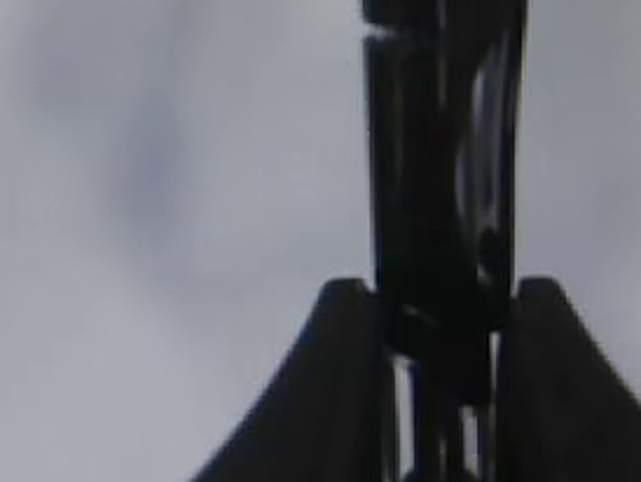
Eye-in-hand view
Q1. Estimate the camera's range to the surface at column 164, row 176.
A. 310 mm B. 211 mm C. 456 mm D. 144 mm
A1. A. 310 mm

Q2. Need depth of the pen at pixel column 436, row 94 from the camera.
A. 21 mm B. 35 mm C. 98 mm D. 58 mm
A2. C. 98 mm

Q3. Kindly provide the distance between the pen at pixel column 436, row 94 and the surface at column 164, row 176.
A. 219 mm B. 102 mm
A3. A. 219 mm

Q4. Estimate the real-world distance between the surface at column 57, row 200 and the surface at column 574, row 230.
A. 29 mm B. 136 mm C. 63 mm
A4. B. 136 mm

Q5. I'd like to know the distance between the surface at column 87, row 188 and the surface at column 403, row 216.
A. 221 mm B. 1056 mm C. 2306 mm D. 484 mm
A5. A. 221 mm

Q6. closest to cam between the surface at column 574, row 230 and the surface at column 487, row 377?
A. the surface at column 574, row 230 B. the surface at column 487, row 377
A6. B. the surface at column 487, row 377

